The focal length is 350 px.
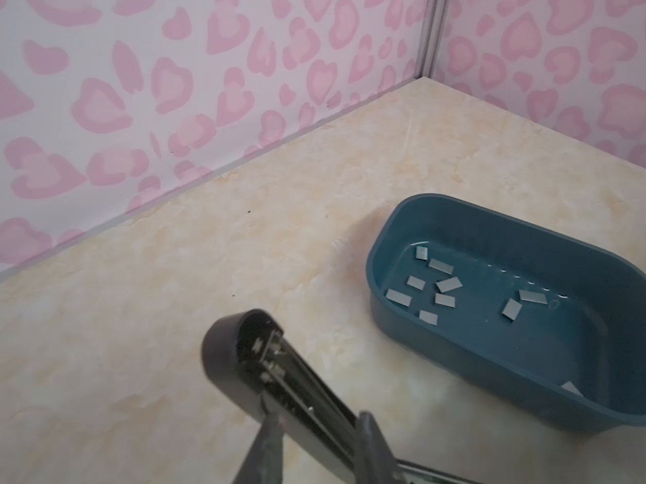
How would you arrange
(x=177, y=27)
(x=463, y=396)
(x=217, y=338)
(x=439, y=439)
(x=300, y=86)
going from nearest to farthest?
(x=217, y=338) < (x=439, y=439) < (x=463, y=396) < (x=177, y=27) < (x=300, y=86)

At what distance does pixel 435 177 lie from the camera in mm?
522

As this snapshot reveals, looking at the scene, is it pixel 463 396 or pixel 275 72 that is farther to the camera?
pixel 275 72

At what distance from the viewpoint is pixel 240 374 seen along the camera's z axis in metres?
0.124

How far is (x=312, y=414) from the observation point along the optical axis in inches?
5.62

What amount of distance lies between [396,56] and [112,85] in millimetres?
539

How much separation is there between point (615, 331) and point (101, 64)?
0.598 m

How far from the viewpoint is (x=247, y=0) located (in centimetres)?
45.4

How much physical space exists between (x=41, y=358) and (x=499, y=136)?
0.691 metres

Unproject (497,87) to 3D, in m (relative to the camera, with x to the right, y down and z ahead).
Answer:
(0.353, -0.295, 0.702)

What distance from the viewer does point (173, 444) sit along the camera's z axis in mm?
288

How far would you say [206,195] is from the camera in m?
0.491

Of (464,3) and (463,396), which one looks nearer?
(463,396)

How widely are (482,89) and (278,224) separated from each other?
1.817 feet

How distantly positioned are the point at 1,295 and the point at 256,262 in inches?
11.08

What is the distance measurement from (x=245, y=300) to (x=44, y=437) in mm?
198

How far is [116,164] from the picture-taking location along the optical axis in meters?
0.449

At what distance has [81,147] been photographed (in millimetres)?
411

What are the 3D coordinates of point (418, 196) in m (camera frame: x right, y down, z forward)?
(0.106, -0.048, 0.389)

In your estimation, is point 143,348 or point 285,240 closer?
point 143,348

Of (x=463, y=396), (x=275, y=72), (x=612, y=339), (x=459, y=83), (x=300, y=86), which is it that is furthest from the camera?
(x=459, y=83)

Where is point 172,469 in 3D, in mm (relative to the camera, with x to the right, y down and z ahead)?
(-120, 169, 276)

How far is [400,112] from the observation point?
0.649 m
